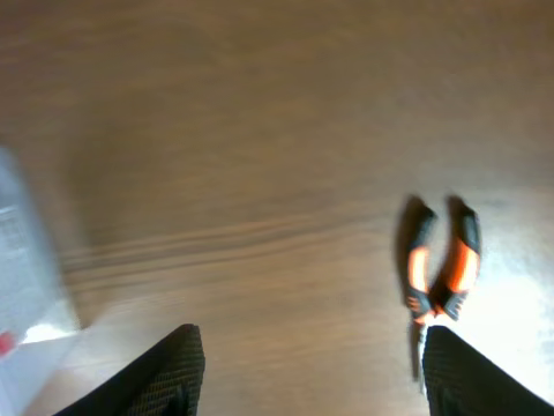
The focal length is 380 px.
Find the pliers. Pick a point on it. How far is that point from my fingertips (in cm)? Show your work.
Where the fingertips would meet: at (309, 344), depth ≈ 9.5 cm
Pliers: at (435, 299), depth ≈ 29.9 cm
Forward = object depth − fingertip depth = 29.9 − 9.5 = 20.4 cm
Right of the fingertips ≈ 10.0 cm
Down from the fingertips ≈ 4.0 cm
Distance = √(forward² + right² + down²) = √(20.4² + 10.0² + 4.0²) = 23.1 cm
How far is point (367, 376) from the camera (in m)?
0.324
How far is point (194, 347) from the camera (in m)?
0.090
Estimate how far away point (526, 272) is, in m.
0.295
